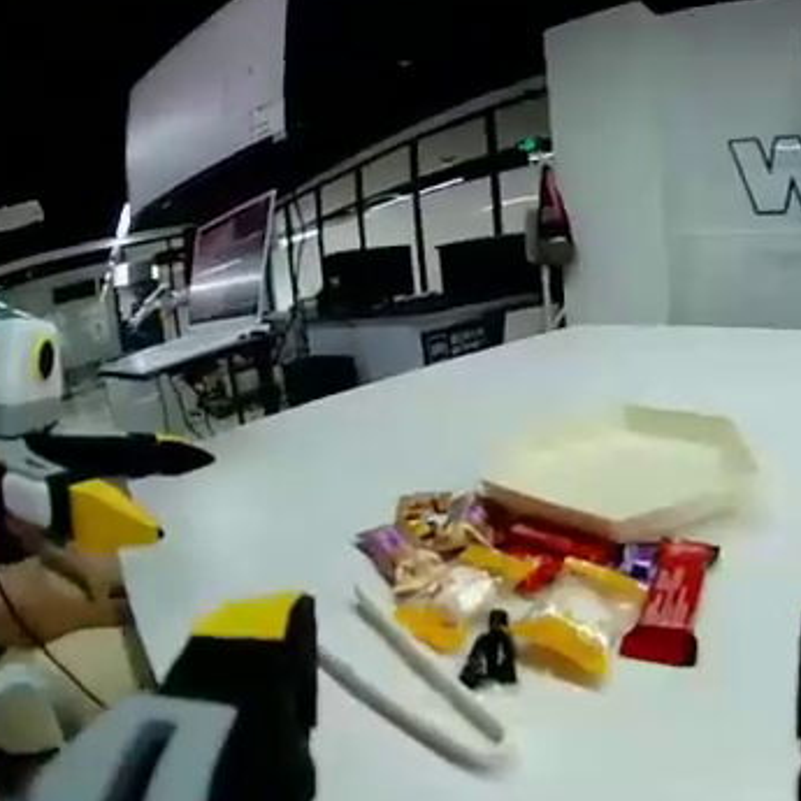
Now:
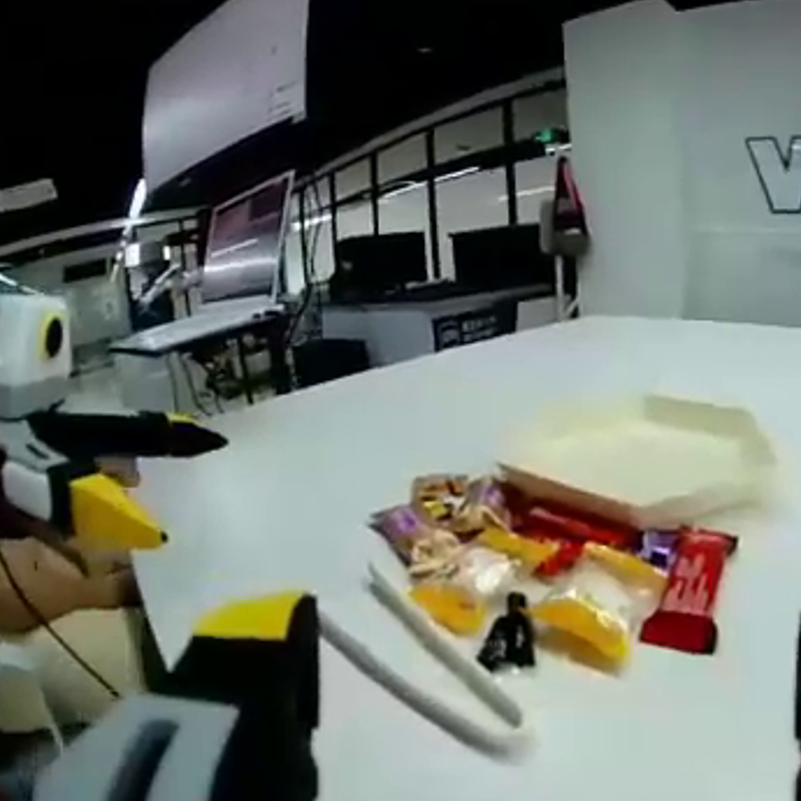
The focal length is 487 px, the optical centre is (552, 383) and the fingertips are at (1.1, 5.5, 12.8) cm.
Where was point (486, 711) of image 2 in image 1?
[468, 728]
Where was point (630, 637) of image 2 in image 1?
[610, 652]
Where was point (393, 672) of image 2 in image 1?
[377, 691]
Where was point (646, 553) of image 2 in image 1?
[627, 567]
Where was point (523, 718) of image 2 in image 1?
[505, 735]
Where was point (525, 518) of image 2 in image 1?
[507, 535]
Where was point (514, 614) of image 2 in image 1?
[495, 631]
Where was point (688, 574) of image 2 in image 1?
[668, 587]
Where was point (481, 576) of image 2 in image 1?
[464, 594]
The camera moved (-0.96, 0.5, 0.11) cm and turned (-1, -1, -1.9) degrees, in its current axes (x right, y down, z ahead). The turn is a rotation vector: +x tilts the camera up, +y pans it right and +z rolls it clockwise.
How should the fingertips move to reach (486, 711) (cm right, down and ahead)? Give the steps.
Same point in image 1: (468, 728)
Lens distortion: too large to triangulate
Depth ≈ 16.7 cm
Right of the camera ≈ -2.8 cm
Down from the camera ≈ 13.5 cm
From the fingertips = (right, down, depth) - fingertips = (-2.8, 13.5, 16.7) - (1.1, 5.5, 12.8) = (-3.9, 8.0, 3.9) cm
If I closed now, would that point be between the fingertips? no
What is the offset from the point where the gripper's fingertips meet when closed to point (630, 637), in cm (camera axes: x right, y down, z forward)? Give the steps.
Same point in image 1: (610, 652)
Lens distortion: too large to triangulate
Depth ≈ 20.4 cm
Right of the camera ≈ 3.6 cm
Down from the camera ≈ 11.9 cm
From the fingertips = (right, down, depth) - fingertips = (3.6, 11.9, 20.4) - (1.1, 5.5, 12.8) = (2.5, 6.4, 7.6) cm
If I closed now, would that point be between the fingertips? no
